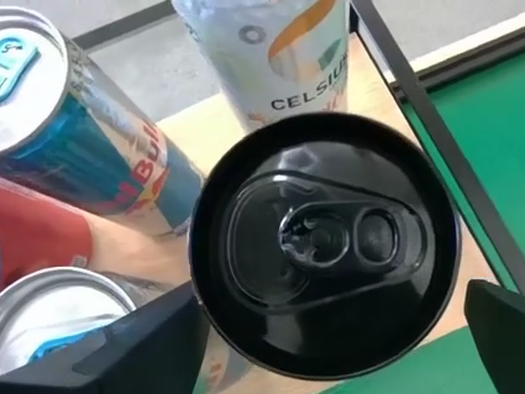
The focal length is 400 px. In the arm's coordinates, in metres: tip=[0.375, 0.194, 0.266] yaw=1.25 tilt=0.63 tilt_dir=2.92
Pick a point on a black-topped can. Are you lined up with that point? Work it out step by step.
Black-topped can: at (325, 241)
Where the gripper would land, going straight down: (340, 296)
Gap right in the image ≈ -0.004 m
Gap up in the image ≈ 0.009 m
Image right, in the arm's axes = (cos(yaw), sin(yaw)) = (cos(1.25), sin(1.25)) = (0.315, 0.949)
Image up, in the arm's axes = (-sin(yaw), cos(yaw)) = (-0.949, 0.315)
Move = gap right × image right + gap up × image up = -0.004 × (0.315, 0.949) + 0.009 × (-0.949, 0.315) = (-0.010, -0.001) m
Target = tip + move = (0.375, 0.194) + (-0.010, -0.001) = (0.365, 0.193) m
Distance to move = √((-0.010)² + (-0.001)²) = 0.010 m
Lined up (within 0.02 m)? 0.010 < 0.02, so yes
